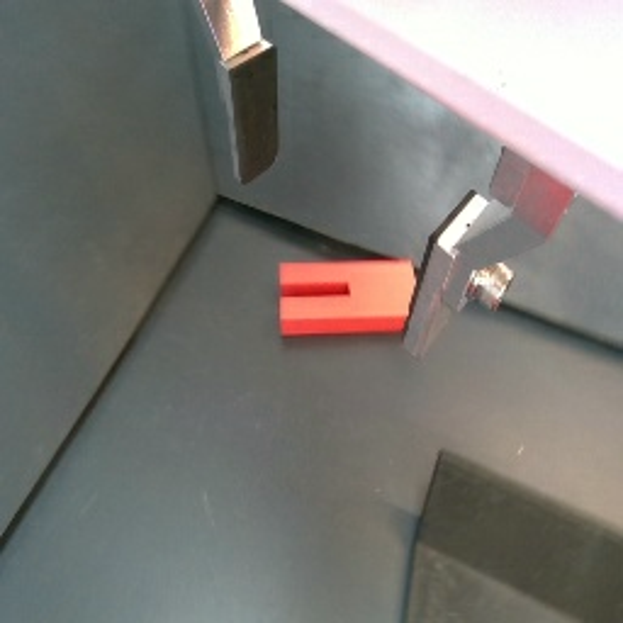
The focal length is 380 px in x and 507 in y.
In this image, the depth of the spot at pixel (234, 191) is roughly 325 millimetres.
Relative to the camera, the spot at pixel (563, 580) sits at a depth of 188 millimetres.
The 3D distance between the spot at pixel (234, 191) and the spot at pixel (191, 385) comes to 136 millimetres.
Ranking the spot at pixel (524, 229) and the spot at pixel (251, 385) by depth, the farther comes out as the spot at pixel (251, 385).
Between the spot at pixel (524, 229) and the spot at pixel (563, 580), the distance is 168 millimetres.
